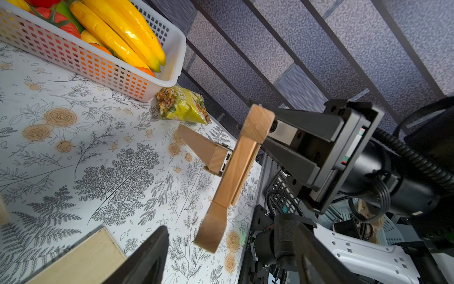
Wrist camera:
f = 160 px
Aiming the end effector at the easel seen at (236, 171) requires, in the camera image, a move up.
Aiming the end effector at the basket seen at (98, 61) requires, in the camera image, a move up.
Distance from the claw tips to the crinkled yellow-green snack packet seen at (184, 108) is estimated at 14 in.
